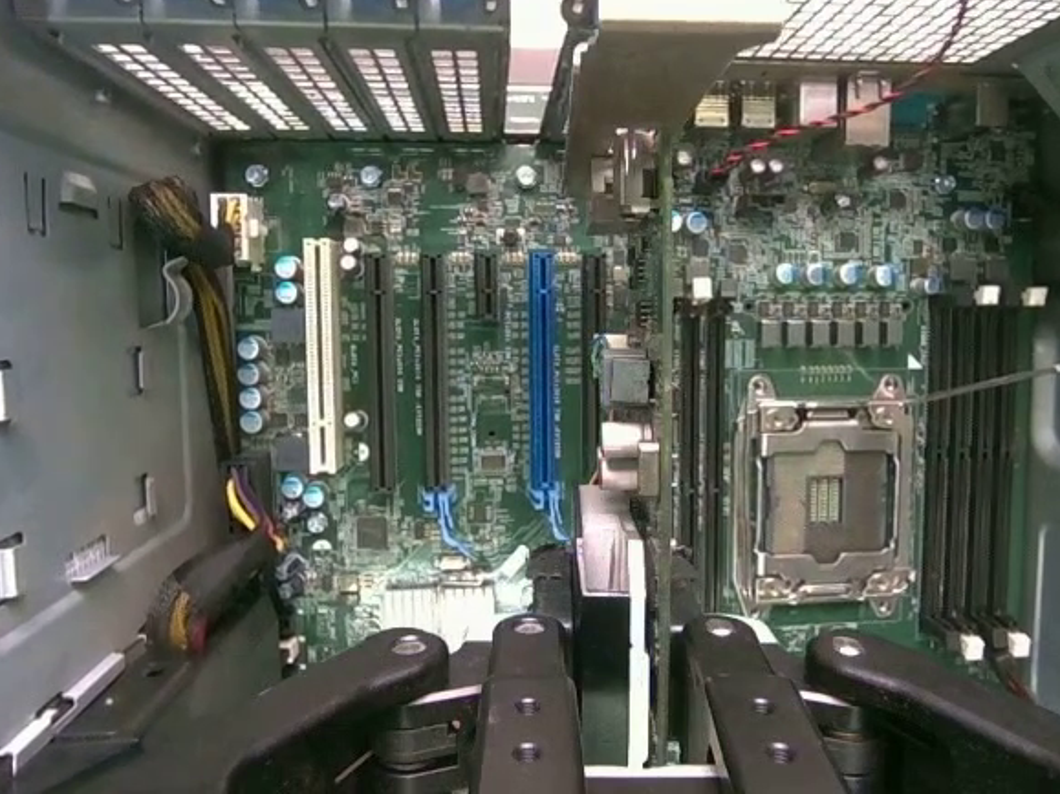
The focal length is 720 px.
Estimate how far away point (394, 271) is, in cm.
27.4
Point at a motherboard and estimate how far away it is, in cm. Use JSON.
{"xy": [436, 310], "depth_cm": 27.2}
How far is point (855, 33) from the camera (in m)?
0.224
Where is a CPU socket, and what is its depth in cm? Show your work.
Position in the image: (819, 465)
Opposite edges: (822, 399), (822, 600)
Apparent span = 600 - 399 = 201 px
Actual span ~ 8.3 cm
Depth = focal length * actual span / apparent span = 720 * 8.3 / 201 = 29.7 cm
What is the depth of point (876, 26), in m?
0.219
